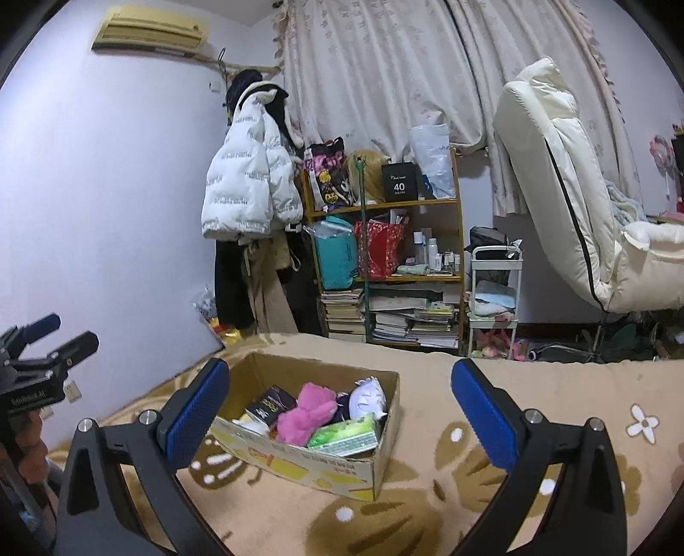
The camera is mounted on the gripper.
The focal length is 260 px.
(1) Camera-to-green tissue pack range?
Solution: 23.9 cm
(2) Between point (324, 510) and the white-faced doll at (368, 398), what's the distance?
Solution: 16.3 cm
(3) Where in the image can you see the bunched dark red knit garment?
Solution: Not in frame
